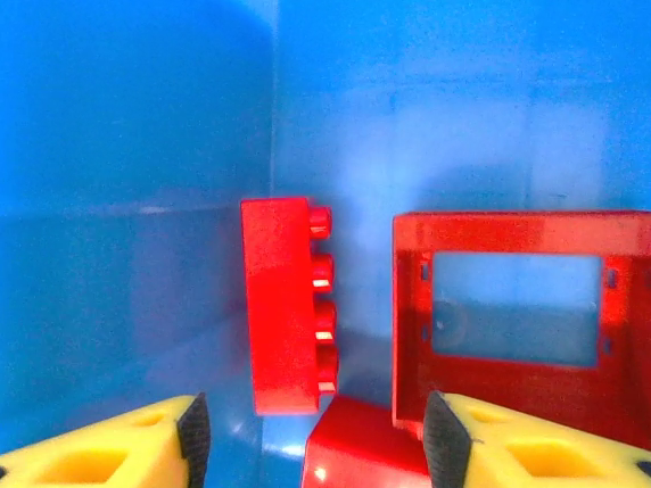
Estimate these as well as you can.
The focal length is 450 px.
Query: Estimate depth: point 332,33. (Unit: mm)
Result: Roughly 144 millimetres from the viewpoint.
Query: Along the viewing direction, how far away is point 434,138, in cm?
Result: It's roughly 14 centimetres from the lens.
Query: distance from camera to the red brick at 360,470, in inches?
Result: Its depth is about 5 inches.
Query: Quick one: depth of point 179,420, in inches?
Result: I'd estimate 3 inches.
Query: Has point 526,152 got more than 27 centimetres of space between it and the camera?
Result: no
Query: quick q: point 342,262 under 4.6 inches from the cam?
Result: no
